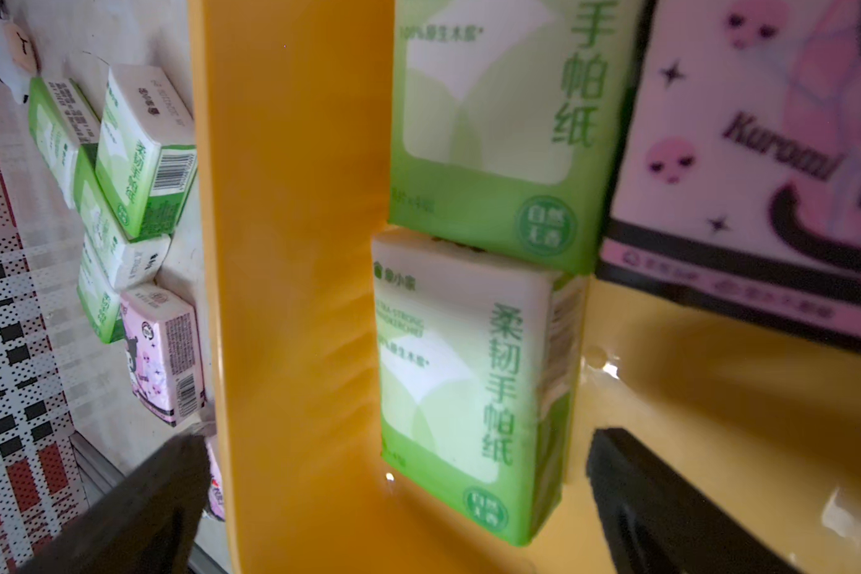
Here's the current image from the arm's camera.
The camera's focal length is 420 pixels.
For someone behind the camera facing the same way, is the pink packet seen at x=825, y=89 on their right-hand side?
A: no
B: yes
=> B: yes
To check whether a tray fits between them, you run a ruler from the green packet seen at x=496, y=56 toward the pink packet seen at x=825, y=89. Which way in the picture does it point, right or left?
A: left
B: right
=> B: right
